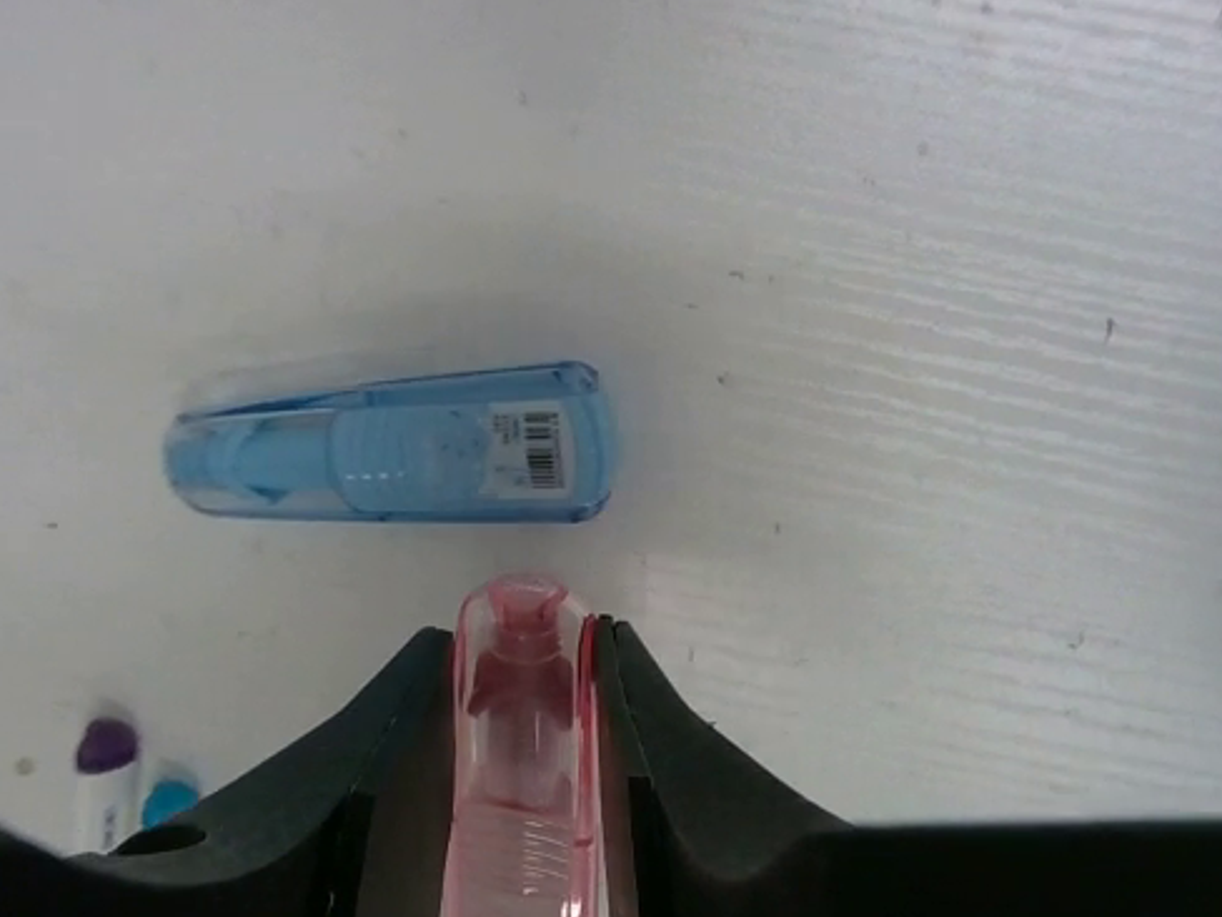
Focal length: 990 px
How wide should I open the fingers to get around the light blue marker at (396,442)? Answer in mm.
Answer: Roughly 24 mm.
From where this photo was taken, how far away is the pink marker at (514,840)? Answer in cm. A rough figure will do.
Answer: Somewhere near 15 cm.
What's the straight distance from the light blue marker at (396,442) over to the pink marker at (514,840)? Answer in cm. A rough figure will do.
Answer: 7 cm or so.
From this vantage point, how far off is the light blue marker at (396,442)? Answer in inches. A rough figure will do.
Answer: The camera is 7 in from the light blue marker at (396,442).
